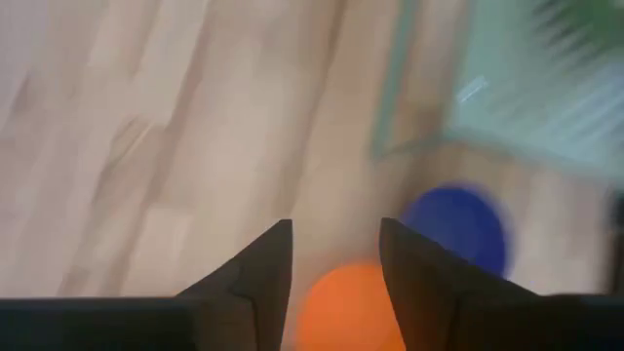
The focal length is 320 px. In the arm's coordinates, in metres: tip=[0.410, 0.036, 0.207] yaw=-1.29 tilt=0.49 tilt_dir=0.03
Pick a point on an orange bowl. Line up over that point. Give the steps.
Orange bowl: pixel (348, 311)
Going straight down, the gripper lands at: (293, 220)
Error right in the picture: about 0.059 m
Error up in the picture: about -0.093 m
Picture right, in the arm's axes = (cos(yaw), sin(yaw)) = (cos(-1.29), sin(-1.29)) = (0.277, -0.961)
Picture up, in the arm's axes = (-sin(yaw), cos(yaw)) = (0.961, 0.277)
Move = error right * picture right + error up * picture up = 0.059 * (0.277, -0.961) + (-0.093) * (0.961, 0.277) = (-0.073, -0.082) m
Target = tip + move = (0.410, 0.036) + (-0.073, -0.082) = (0.337, -0.046) m
Length of the move = sqrt((-0.073)^2 + (-0.082)^2) = 0.110 m
Already lined up (within 0.02 m)? 0.110 >= 0.02, so no
